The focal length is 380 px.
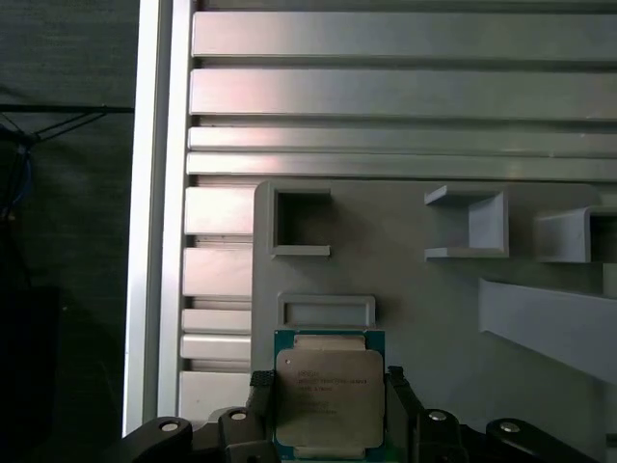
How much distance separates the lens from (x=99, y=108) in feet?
3.31

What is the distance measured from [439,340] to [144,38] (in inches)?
10.92

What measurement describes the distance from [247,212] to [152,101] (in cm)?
9.8

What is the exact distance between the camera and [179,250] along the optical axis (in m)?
0.25

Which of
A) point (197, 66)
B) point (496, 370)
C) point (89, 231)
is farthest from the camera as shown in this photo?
point (89, 231)

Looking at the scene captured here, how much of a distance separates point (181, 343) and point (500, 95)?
264 millimetres

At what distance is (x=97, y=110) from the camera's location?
1.01 metres

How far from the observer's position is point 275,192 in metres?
0.20

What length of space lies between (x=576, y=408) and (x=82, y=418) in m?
1.25

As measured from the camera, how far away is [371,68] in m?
0.25

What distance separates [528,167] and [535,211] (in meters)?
0.03

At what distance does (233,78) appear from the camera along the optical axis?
25.4cm

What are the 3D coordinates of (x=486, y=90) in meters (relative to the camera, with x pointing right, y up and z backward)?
(0.118, 0.095, -0.249)

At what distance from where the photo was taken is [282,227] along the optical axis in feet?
0.72

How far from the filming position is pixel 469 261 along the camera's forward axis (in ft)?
0.78

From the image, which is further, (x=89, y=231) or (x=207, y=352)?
(x=89, y=231)

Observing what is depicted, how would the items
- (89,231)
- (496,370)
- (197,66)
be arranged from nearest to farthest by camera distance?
1. (496,370)
2. (197,66)
3. (89,231)

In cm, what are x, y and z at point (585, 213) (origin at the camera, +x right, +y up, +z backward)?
(14.6, 1.1, -19.8)

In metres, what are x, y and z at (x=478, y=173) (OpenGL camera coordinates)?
(0.111, 0.040, -0.246)

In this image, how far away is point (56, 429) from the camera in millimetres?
1086

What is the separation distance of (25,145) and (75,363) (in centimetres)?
62.6

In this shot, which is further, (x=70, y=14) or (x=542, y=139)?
(x=70, y=14)
